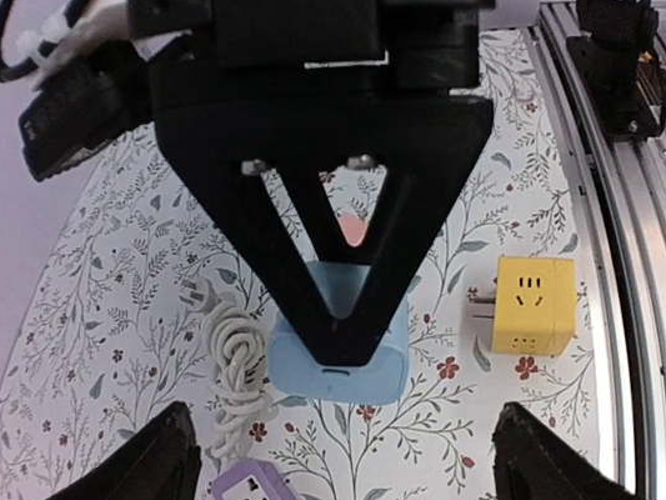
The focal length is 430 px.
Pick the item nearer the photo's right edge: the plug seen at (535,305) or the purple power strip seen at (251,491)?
the plug
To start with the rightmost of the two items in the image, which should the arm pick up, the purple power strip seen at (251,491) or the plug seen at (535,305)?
the plug
